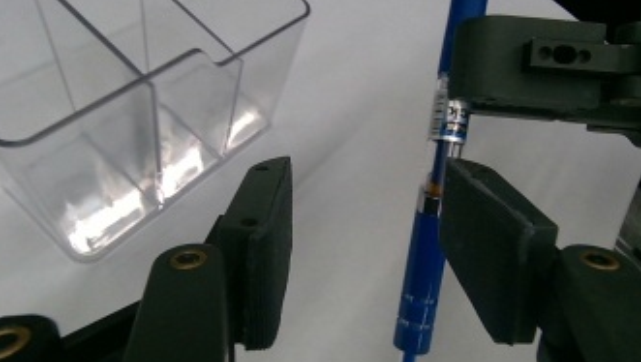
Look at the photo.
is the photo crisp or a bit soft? it's a bit soft and grainy, with fine details not very sharp.
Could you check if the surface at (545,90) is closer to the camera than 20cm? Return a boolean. true
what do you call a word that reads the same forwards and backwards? a palindrome
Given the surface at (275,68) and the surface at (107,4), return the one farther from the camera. the surface at (107,4)
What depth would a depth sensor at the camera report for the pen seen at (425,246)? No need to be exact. 13cm
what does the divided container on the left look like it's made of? it looks like clear, hard plastic.
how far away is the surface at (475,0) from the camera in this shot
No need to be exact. 13cm
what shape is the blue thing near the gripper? it's long, thin and roughly cylindrical.
